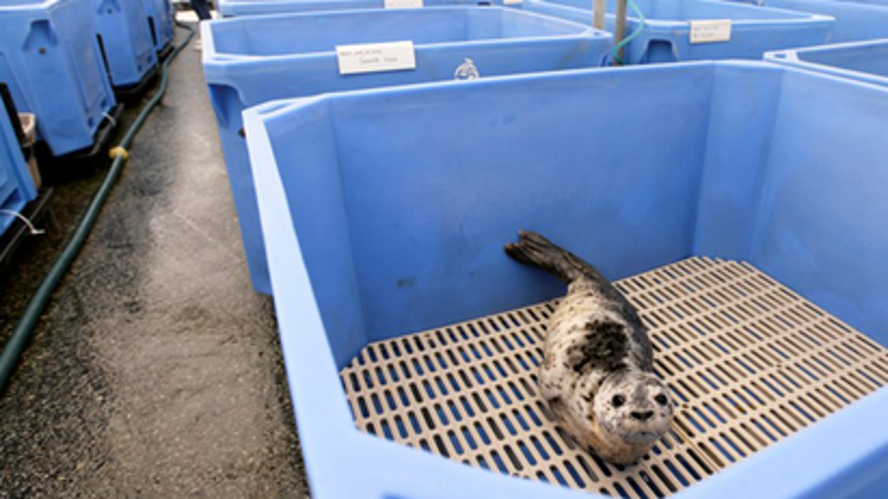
<question>Determine the physical width of the spotted seal.
[A] 0.44 m
[B] 0.24 m
[C] 0.79 m</question>
<answer>[B] 0.24 m</answer>
<question>Distance of the spotted seal from the lens?
[A] 1.46 m
[B] 0.90 m</question>
<answer>[A] 1.46 m</answer>
